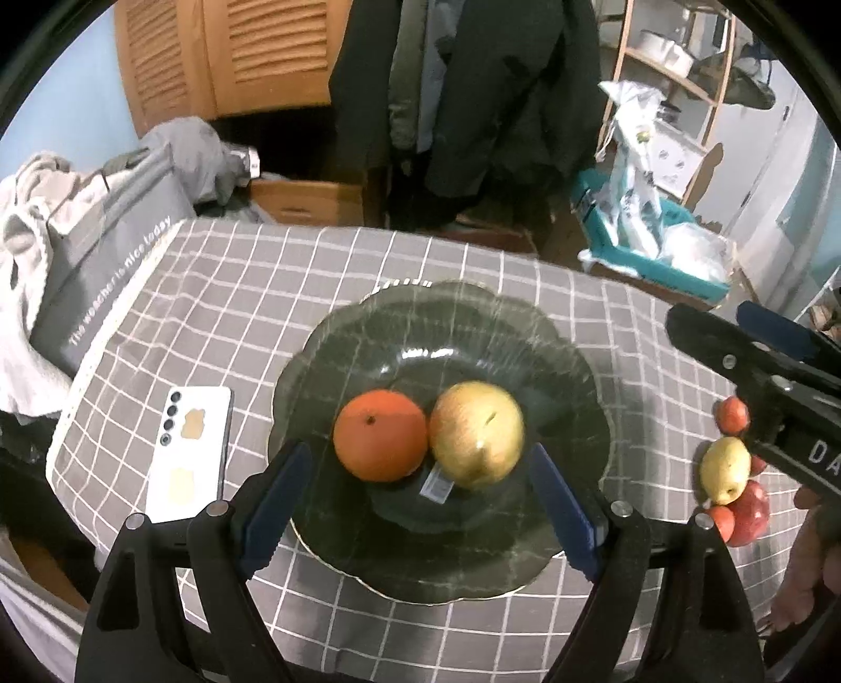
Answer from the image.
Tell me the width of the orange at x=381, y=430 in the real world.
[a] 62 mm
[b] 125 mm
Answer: a
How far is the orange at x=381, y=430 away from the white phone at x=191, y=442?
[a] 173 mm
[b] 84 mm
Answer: a
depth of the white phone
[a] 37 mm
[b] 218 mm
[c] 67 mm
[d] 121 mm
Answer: b
